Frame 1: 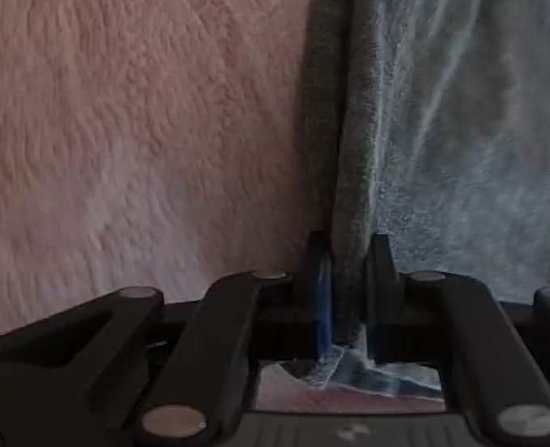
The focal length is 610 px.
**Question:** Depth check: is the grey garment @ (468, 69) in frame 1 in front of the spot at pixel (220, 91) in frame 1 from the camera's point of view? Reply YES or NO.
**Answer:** NO

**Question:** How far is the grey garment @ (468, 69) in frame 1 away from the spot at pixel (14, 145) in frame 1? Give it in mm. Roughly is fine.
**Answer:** The distance is about 186 mm.

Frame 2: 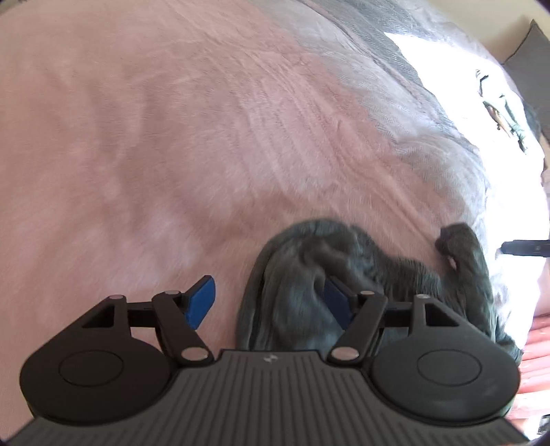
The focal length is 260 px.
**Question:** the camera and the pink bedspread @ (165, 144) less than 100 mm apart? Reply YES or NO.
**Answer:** NO

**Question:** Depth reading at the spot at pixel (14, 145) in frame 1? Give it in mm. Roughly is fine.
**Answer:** Depth: 127 mm.

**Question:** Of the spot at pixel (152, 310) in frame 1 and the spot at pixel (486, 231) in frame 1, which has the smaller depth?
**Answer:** I'd say the spot at pixel (152, 310) in frame 1.

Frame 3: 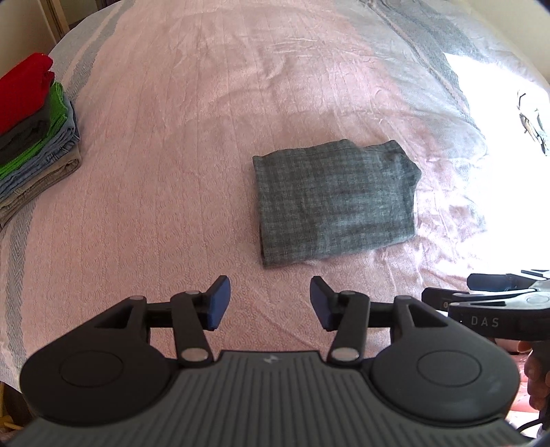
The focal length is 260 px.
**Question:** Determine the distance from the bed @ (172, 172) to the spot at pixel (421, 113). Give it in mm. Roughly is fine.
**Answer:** About 575 mm apart.

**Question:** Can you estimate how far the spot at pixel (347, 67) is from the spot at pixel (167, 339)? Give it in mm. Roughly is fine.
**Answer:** Best guess: 681 mm.

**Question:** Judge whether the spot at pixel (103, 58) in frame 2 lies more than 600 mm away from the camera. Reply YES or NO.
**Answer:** NO

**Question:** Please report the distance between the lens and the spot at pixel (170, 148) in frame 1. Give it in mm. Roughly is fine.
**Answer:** Around 154 mm.

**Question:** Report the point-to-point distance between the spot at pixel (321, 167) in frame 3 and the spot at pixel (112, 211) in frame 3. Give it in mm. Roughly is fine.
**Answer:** Straight line: 342 mm.

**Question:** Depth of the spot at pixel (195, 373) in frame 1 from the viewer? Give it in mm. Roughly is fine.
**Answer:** The spot at pixel (195, 373) in frame 1 sits about 77 mm away.

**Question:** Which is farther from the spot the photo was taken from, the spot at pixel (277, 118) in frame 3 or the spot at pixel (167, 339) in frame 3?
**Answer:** The spot at pixel (277, 118) in frame 3, I'd say.

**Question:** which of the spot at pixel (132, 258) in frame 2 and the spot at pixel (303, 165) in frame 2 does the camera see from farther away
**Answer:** I think the spot at pixel (303, 165) in frame 2.

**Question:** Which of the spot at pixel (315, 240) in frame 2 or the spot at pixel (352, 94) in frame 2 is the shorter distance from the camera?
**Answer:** The spot at pixel (315, 240) in frame 2.

